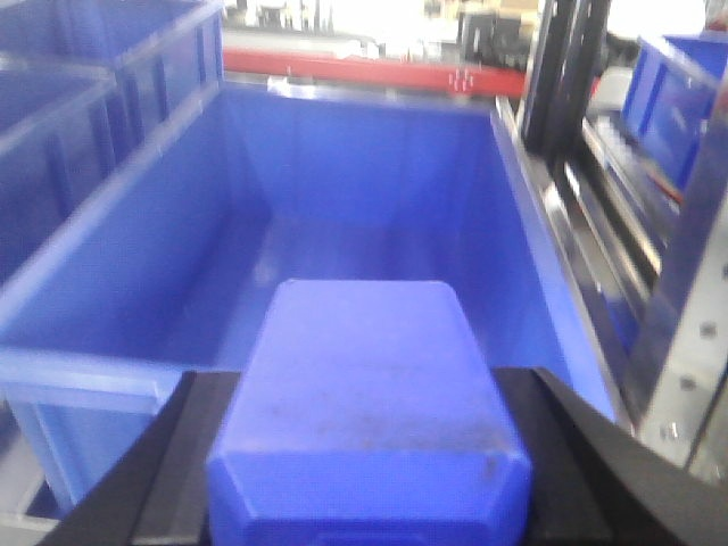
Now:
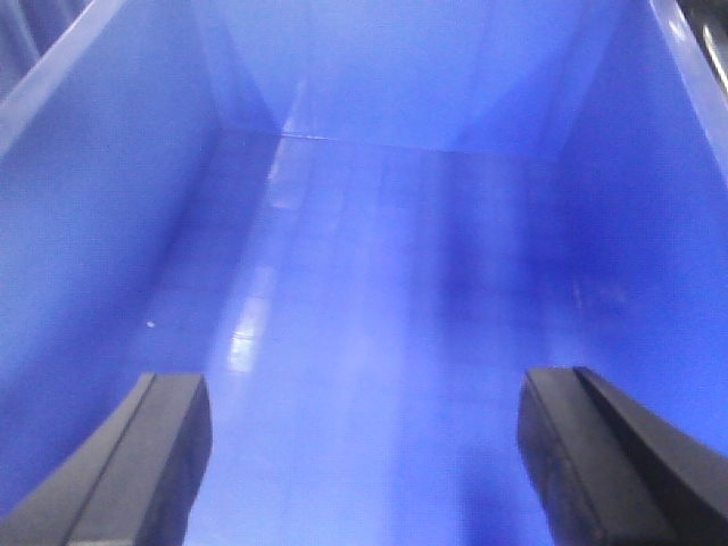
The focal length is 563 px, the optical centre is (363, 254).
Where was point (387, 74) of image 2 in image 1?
[345, 175]
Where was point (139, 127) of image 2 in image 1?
[191, 191]
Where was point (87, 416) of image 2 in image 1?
[149, 355]
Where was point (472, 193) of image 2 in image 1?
[402, 251]
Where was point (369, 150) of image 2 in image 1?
[333, 226]
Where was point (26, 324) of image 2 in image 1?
[133, 277]
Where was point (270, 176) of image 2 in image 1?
[265, 240]
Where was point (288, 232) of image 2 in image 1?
[277, 269]
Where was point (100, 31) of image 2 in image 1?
[180, 133]
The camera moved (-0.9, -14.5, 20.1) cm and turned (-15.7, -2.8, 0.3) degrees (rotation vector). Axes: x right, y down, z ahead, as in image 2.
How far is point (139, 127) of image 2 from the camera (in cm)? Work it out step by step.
Match in image 1: (191, 191)
Lens distortion: small
With the camera's turn undone = (191, 191) rotated by (15.7, 2.8, -0.3) degrees = (209, 29)
Disparity in y = 29 − 127 = -98 px
Pixels from centre = 29 − 254 = -225 px
Depth = (focal length × move down − pixels from centre × move ahead) ÷ disparity = (563 × (-14.5) − (-225) × 20.1) ÷ (-98) = (-8163.5 − (-4522.5)) ÷ (-98) = -3641 ÷ (-98) = 37.2 cm
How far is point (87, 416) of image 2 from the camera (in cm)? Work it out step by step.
Match in image 1: (149, 355)
Lens distortion: small
With the camera's turn undone = (149, 355) rotated by (15.7, 2.8, -0.3) degrees = (182, 200)
Disparity in y = 200 − 416 = -216 px
Pixels from centre = 200 − 254 = -54 px
Depth = (focal length × move down − pixels from centre × move ahead) ÷ disparity = (563 × (-14.5) − (-54) × 20.1) ÷ (-216) = (-8163.5 − (-1085.4)) ÷ (-216) = -7078.1 ÷ (-216) = 32.8 cm
